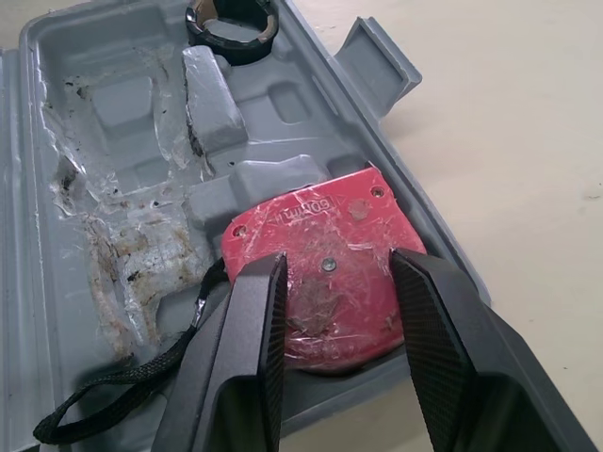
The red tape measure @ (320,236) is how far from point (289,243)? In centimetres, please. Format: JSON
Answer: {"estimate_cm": 1.0}
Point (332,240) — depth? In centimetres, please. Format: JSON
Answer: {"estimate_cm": 11.7}
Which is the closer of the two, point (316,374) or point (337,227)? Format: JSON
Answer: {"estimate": "point (316,374)"}
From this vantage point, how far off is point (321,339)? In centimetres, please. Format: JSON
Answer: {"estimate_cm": 10.0}
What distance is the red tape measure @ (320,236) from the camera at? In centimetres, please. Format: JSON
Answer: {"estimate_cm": 11.8}
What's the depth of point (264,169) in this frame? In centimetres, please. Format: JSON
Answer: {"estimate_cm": 13.4}
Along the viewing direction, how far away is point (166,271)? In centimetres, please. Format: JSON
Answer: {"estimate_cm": 12.3}
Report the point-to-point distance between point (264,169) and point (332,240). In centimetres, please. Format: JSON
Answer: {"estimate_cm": 3.8}
